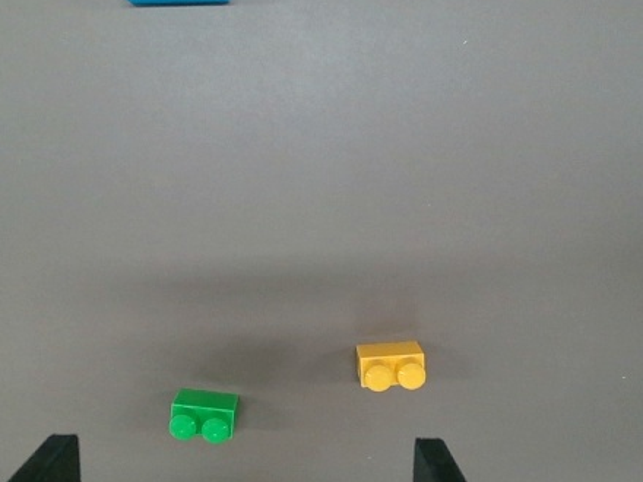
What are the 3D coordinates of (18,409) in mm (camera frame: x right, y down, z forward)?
(-323, 180, 580)

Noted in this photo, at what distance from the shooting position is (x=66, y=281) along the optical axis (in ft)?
1.838

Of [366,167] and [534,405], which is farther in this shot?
[534,405]

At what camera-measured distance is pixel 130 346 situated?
57.5 centimetres

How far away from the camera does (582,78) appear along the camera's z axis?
0.554 meters

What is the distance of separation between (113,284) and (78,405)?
0.457 feet

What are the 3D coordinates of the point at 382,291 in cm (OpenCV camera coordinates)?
(6.0, 5.1, 57.9)

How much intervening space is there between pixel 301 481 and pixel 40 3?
55.1 cm

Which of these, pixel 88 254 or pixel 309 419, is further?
pixel 309 419

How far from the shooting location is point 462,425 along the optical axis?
60.8 cm

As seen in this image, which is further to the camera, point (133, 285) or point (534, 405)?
point (534, 405)

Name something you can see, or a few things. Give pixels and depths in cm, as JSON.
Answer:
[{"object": "yellow block", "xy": [390, 365], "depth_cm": 55.1}, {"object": "green two-stud brick", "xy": [205, 415], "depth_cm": 55.0}]

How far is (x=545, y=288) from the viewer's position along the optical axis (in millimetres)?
587

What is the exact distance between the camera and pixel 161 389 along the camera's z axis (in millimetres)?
584

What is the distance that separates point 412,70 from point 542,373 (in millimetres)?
337

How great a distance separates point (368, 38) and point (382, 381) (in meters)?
0.325

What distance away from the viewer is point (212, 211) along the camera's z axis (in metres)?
0.556

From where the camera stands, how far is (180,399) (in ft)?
1.846
